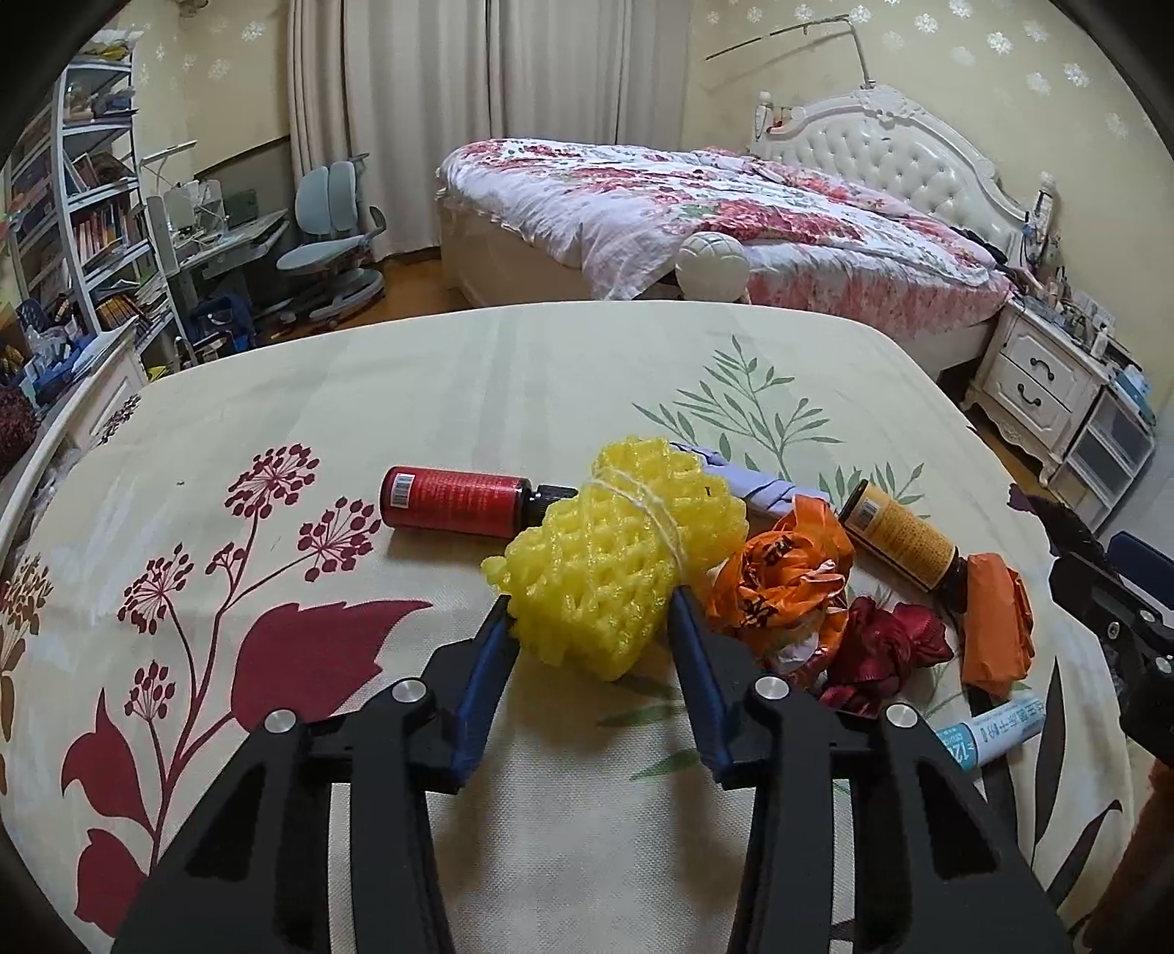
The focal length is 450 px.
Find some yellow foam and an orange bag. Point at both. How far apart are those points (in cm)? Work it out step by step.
Yellow foam: at (588, 581), depth ≈ 10.3 cm
Orange bag: at (792, 571), depth ≈ 11.3 cm
Gap in the image plane ≈ 5.6 cm
Depth gap = 11.3 − 10.3 = 1.0 cm
Straight-line distance = √(gap in the image plane² + depth gap²) = √(5.6² + 1.0²) = 5.7 cm
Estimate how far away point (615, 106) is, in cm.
208.7
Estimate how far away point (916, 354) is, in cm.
93.6
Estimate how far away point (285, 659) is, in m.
0.12
